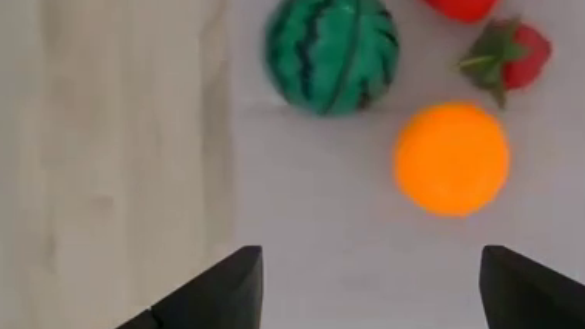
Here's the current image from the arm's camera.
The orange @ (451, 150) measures 5.2 cm across.
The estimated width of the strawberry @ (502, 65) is 3.3 cm.
